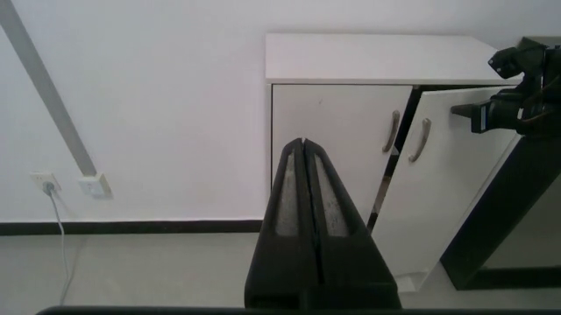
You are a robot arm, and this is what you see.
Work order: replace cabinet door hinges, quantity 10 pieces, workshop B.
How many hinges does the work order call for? 10 pieces
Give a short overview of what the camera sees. A white cabinet with two doors stands against a pale wall, and one of its doors is swung partly open. A black robotic gripper reaches in from the right near the open door, and another dark gripper is in the foreground at the bottom. On the left, a white cord is plugged in low on the wall.
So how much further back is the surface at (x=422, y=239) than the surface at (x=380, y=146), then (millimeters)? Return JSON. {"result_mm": 189}
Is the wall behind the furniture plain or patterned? Plain
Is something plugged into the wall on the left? Yes, a white cord is plugged in there.
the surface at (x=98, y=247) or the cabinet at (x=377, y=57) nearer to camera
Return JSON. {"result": "cabinet at (x=377, y=57)"}
